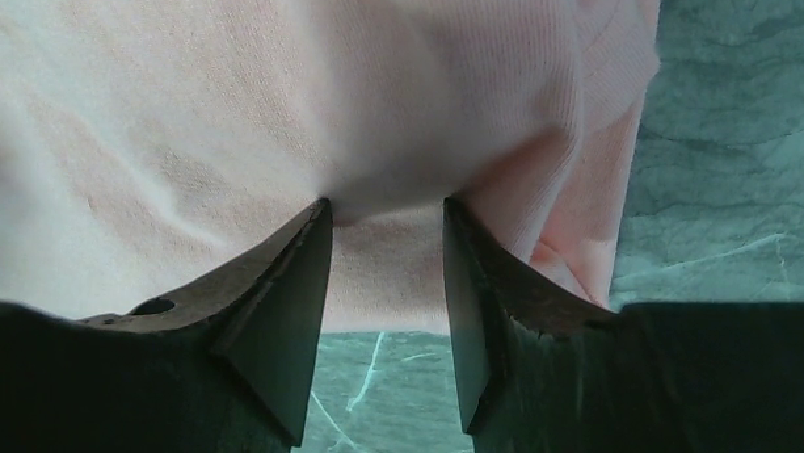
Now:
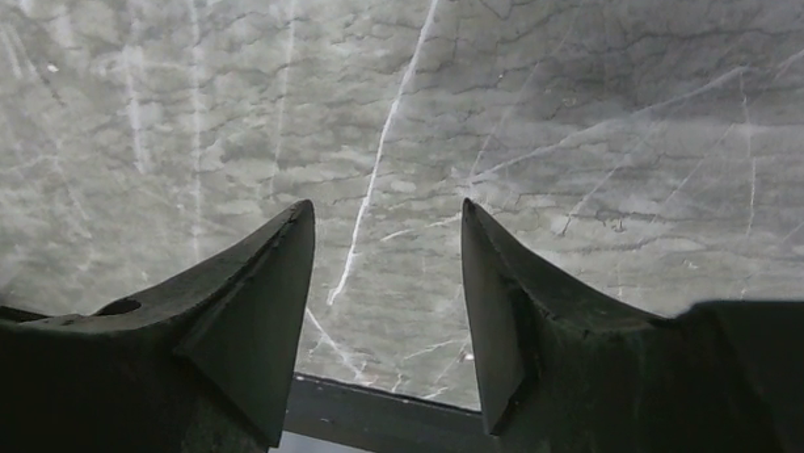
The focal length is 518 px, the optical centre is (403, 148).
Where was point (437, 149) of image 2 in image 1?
hidden
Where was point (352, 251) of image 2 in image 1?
[372, 368]
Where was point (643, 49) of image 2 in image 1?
[673, 215]
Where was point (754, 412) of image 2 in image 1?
on the gripper
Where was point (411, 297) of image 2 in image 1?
[433, 409]
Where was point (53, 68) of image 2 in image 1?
hidden
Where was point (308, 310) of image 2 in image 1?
[327, 414]
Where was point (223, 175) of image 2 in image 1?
hidden
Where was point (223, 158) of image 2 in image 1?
hidden
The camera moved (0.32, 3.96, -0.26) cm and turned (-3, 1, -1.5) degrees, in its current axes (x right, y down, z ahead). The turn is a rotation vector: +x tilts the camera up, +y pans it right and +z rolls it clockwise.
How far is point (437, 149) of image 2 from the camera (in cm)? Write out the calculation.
Match in image 1: hidden, so can't triangulate
Depth by eye: about 18.6 cm
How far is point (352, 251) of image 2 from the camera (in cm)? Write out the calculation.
Match in image 1: (372, 368)
Lens distortion: small
Without the rotation = (372, 368) rotated by (3, -1, 1.5) degrees = (358, 336)
Shift in y = 336 - 251 = 85 px
Pixels from centre = 336 - 148 = 188 px
Depth = (focal length * move down - pixels from centre * move ahead) / shift = (518 * 3.96 - 188 * (-0.26)) / 85 = (2051.28 - (-48.88)) / 85 = 2100.16 / 85 = 24.7 cm
